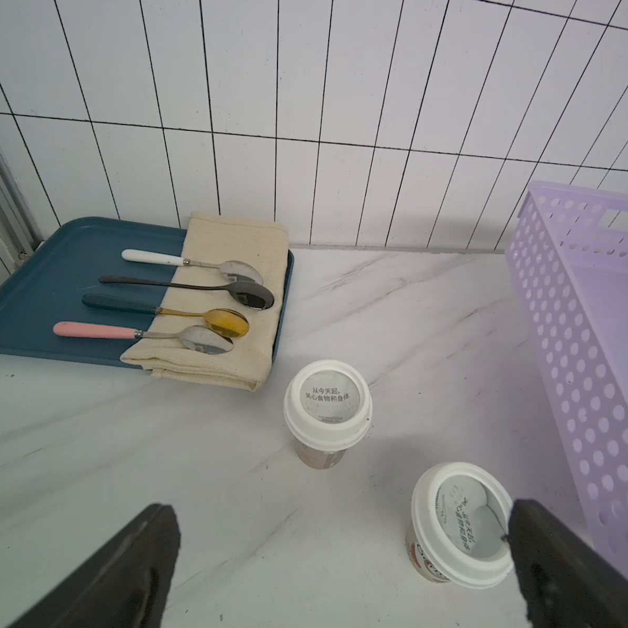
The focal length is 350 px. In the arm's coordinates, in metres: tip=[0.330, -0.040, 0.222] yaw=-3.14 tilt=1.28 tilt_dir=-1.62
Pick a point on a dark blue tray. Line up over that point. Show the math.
Dark blue tray: pixel (9, 325)
Spot straight below the gripper: below the picture
Error right in the picture ≈ -0.304 m
Error up in the picture ≈ 0.221 m
Picture right, in the arm's axes = (cos(yaw), sin(yaw)) = (cos(-3.14), sin(-3.14)) = (-1.000, -0.002)
Picture up, in the arm's axes = (-sin(yaw), cos(yaw)) = (0.002, -1.000)
Move = error right × picture right + error up × picture up = -0.304 × (-1.000, -0.002) + 0.221 × (0.002, -1.000) = (0.304, -0.220) m
Goal = tip + move = (0.330, -0.040) + (0.304, -0.220) = (0.634, -0.260) m
Distance to move = √(0.304² + (-0.220)²) = 0.375 m
Lined up already (within 0.02 m)? 0.375 ≥ 0.02, so no
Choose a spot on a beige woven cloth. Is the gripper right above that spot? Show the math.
Beige woven cloth: pixel (222, 238)
Spot straight below the gripper: below the picture
Error right in the picture ≈ -0.117 m
Error up in the picture ≈ 0.372 m
Picture right, in the arm's axes = (cos(yaw), sin(yaw)) = (cos(-3.14), sin(-3.14)) = (-1.000, -0.002)
Picture up, in the arm's axes = (-sin(yaw), cos(yaw)) = (0.002, -1.000)
Move = error right × picture right + error up × picture up = -0.117 × (-1.000, -0.002) + 0.372 × (0.002, -1.000) = (0.118, -0.372) m
Goal = tip + move = (0.330, -0.040) + (0.118, -0.372) = (0.448, -0.412) m
Distance to move = √(0.118² + (-0.372)²) = 0.390 m
Lined up (within 0.02 m)? 0.390 ≥ 0.02, so no
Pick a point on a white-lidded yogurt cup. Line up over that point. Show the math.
White-lidded yogurt cup: pixel (327, 397)
Spot straight below the gripper: below the picture
Error right in the picture ≈ 0.020 m
Error up in the picture ≈ 0.130 m
Picture right, in the arm's axes = (cos(yaw), sin(yaw)) = (cos(-3.14), sin(-3.14)) = (-1.000, -0.002)
Picture up, in the arm's axes = (-sin(yaw), cos(yaw)) = (0.002, -1.000)
Move = error right × picture right + error up × picture up = 0.020 × (-1.000, -0.002) + 0.130 × (0.002, -1.000) = (-0.020, -0.130) m
Goal = tip + move = (0.330, -0.040) + (-0.020, -0.130) = (0.310, -0.170) m
Distance to move = √((-0.020)² + (-0.130)²) = 0.132 m
Lined up already (within 0.02 m)? 0.132 ≥ 0.02, so no
